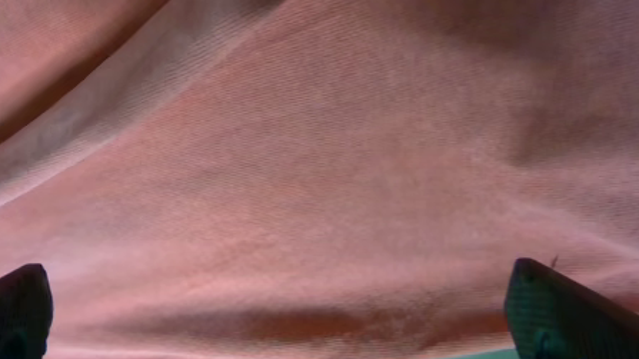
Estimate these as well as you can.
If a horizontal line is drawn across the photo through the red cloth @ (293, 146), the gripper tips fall below it.
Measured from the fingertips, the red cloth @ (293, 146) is 2.1 inches away.
